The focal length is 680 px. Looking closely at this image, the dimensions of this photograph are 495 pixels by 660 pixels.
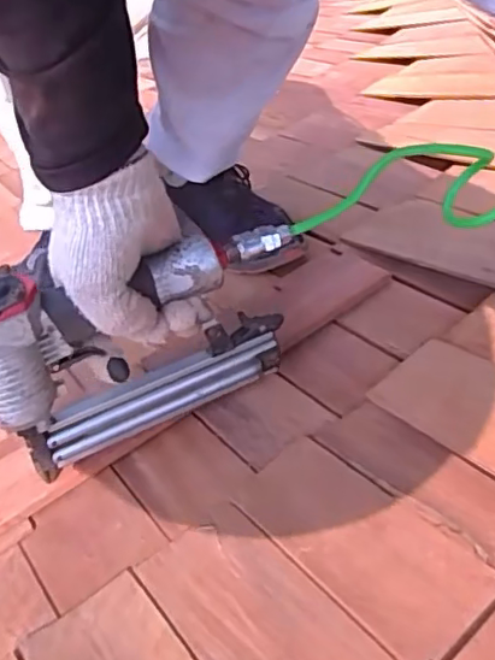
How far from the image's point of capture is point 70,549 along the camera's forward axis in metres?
0.505

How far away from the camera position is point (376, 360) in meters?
0.605

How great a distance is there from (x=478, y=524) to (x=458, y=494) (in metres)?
0.025

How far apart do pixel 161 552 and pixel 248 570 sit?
0.212 feet

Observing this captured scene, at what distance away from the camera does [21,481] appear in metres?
0.547

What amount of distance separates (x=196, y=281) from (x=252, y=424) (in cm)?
14.0

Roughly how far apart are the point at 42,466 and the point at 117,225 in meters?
0.204

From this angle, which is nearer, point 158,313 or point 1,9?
point 1,9

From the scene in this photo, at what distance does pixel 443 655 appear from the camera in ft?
1.273

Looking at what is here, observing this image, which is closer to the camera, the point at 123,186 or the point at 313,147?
the point at 123,186

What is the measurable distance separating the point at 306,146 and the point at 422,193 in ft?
0.972

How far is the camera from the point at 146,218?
45.2 cm

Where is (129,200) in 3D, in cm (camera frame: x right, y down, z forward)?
(-7.7, -8.5, 43.8)

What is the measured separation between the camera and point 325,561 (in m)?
0.451

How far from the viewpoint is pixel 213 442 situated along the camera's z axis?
0.565 meters

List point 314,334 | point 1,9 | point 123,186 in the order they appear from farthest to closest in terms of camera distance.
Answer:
point 314,334 > point 123,186 > point 1,9

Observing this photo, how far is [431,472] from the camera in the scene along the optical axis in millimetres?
492

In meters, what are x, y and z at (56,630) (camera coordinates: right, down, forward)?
(-0.122, 0.189, 0.452)

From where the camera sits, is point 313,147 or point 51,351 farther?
point 313,147

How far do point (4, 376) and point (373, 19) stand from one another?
1651mm

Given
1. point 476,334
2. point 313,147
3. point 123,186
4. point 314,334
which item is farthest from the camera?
point 313,147

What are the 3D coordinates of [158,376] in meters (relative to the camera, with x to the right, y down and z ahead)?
(-0.071, 0.035, 0.542)

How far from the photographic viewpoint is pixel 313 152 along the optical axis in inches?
41.44
